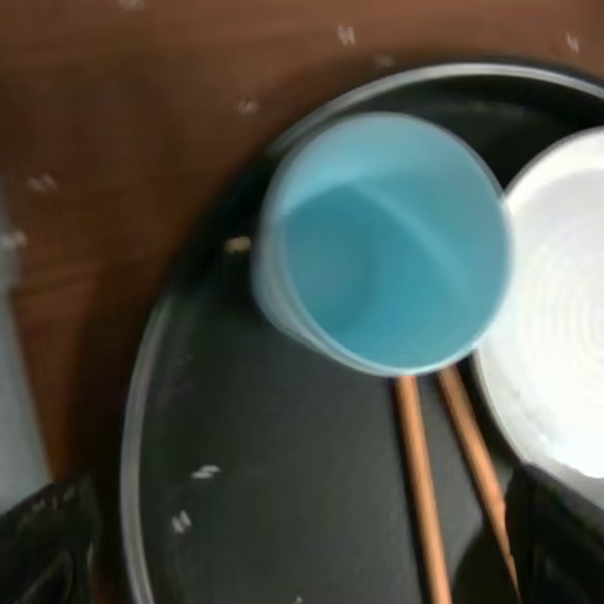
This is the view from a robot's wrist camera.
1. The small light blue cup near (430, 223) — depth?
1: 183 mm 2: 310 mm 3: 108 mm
1
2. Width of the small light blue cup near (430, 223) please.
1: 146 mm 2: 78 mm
2
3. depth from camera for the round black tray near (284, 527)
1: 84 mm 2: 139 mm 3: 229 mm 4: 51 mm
3
